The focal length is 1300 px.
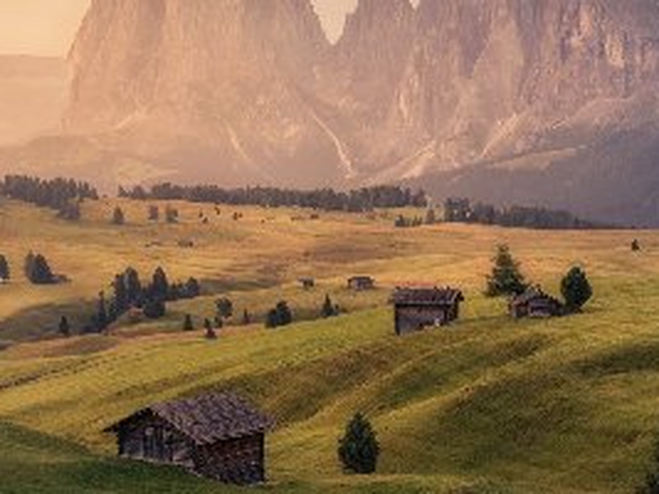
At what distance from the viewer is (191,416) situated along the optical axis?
72.9m

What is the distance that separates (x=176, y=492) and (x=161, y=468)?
27.2 feet

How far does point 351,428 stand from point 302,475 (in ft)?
13.1

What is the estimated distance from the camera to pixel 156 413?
73273mm

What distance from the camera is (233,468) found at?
238 feet

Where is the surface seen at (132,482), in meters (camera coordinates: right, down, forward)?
(-9.84, 11.80, 65.96)

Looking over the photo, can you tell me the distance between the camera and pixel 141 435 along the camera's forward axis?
248 feet

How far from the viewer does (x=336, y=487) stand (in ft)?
216

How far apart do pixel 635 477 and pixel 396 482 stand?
51.2 ft

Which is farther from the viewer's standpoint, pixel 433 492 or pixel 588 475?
pixel 588 475

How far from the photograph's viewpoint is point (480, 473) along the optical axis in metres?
78.6

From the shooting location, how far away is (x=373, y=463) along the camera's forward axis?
7664cm

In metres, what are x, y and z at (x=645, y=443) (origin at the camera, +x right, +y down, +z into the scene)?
(19.00, 11.82, 77.07)

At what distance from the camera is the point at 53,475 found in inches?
2473

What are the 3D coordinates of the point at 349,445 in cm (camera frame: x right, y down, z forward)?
(119, 1175, 7693)

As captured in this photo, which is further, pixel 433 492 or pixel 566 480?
pixel 566 480

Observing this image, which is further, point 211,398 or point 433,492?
point 211,398

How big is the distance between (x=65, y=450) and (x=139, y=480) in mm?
11817

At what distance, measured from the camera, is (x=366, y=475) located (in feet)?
230

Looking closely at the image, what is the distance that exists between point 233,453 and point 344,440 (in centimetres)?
771

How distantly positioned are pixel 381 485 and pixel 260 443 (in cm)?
1109
